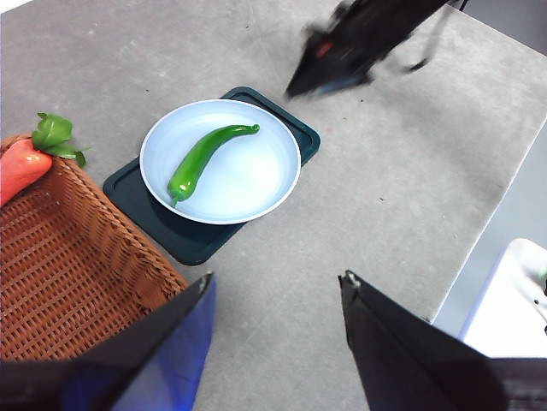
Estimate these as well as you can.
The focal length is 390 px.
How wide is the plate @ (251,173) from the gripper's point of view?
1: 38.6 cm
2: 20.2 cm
2
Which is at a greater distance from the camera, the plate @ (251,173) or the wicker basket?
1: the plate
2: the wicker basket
1
